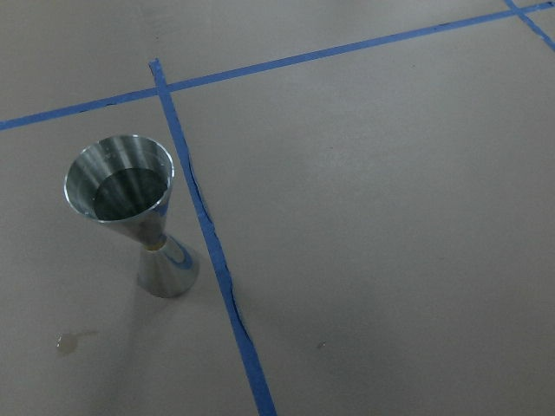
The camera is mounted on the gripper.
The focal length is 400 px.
What's the camera depth reading for point (66, 234) (m)? Leave out the unit.
0.292
Is point (185, 42) at a shallower depth than point (313, 338)? True or false?
false
Can you measure point (434, 335) to point (380, 379) (m)? Leave out the unit.
0.049
Depth estimate for point (138, 271), please. Report lengths in m. Leave out the unit.
0.279
